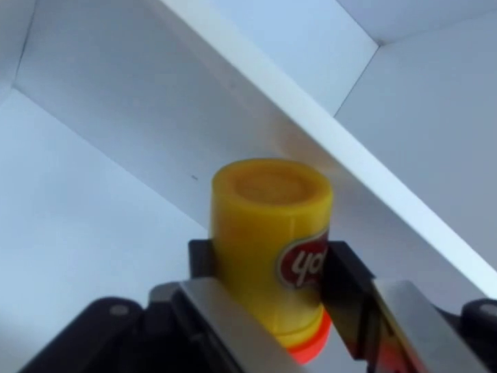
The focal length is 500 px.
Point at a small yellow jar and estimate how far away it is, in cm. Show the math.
Location: (259, 226)
Endpoints: (216, 260), (323, 261)
Apparent span = sqrt((323 - 216)^2 + (261 - 260)^2) = 107 px
Real span: about 3.2 cm
Distance from the camera = focal length * real span / apparent span = 500 * 3.2 / 107 = 15.0 cm
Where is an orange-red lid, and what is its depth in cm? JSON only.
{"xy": [313, 341], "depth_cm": 15.9}
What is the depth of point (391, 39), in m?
0.47
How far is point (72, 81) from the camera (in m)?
0.26
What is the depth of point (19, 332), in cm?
38.6
